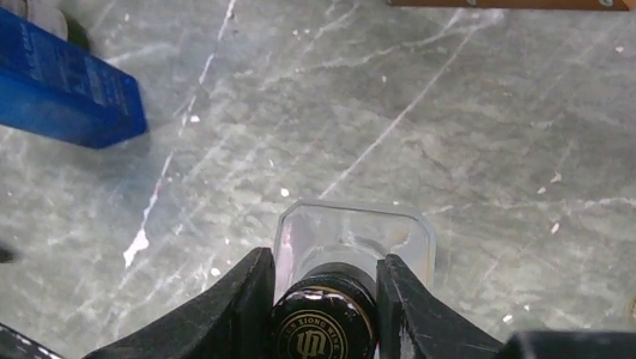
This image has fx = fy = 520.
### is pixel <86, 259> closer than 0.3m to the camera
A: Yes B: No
B

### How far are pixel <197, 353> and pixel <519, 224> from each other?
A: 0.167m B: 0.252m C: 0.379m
C

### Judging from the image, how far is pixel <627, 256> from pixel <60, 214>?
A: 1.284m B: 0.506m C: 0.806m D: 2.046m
B

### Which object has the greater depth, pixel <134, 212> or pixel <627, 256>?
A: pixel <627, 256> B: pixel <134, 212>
B

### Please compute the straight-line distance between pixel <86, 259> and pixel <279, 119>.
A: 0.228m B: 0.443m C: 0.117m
A

